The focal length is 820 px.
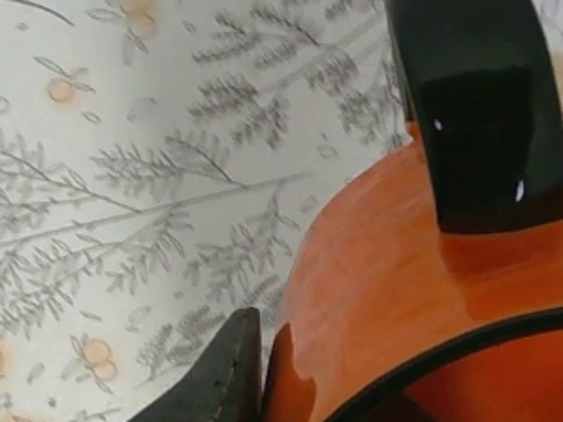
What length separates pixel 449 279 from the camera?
0.096 m

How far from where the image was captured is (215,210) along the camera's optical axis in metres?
0.301

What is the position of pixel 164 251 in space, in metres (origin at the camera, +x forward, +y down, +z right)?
(0.302, 0.015, -0.043)

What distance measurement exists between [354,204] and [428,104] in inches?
1.93

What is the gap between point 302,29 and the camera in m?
0.294

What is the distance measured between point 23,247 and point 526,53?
24.8 cm

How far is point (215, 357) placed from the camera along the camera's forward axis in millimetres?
116

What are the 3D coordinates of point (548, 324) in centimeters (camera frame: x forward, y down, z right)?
(8.5, 1.2, 2.8)

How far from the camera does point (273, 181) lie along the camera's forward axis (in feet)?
0.985

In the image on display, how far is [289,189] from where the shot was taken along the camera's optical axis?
30.1cm

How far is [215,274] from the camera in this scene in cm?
30.4

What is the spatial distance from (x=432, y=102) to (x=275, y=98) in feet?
0.696

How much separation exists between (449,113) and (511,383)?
0.354 ft

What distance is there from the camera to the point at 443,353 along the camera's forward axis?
0.088 metres

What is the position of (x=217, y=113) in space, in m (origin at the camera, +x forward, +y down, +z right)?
(0.296, -0.035, -0.023)

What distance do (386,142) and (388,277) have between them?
20.0 cm

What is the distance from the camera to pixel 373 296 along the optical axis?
0.340 feet
